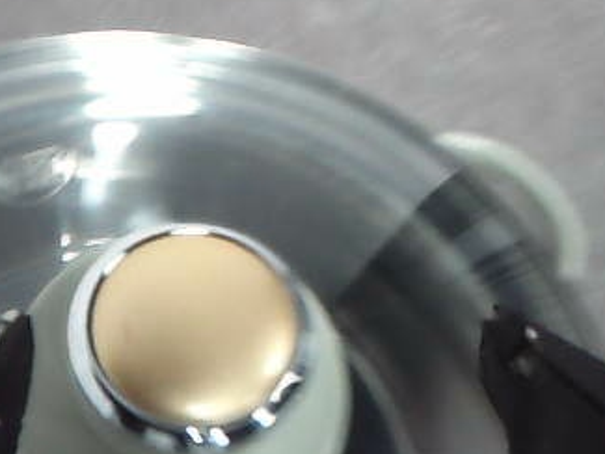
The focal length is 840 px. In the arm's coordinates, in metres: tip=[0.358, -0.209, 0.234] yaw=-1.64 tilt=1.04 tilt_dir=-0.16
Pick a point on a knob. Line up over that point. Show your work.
Knob: at (192, 371)
Spot straight below the gripper: (235, 407)
Offset right in the image ≈ -0.008 m
Offset up in the image ≈ 0.005 m
Image right, in the arm's axes = (cos(yaw), sin(yaw)) = (cos(-1.64), sin(-1.64)) = (-0.069, -0.998)
Image up, in the arm's axes = (-sin(yaw), cos(yaw)) = (0.998, -0.069)
Move = offset right * image right + offset up * image up = -0.008 * (-0.069, -0.998) + 0.005 * (0.998, -0.069) = (0.006, 0.008) m
Target = tip + move = (0.358, -0.209) + (0.006, 0.008) = (0.364, -0.201) m
Distance to move = sqrt(0.006^2 + 0.008^2) = 0.010 m
Lined up already (within 0.02 m)? 0.010 < 0.02, so yes
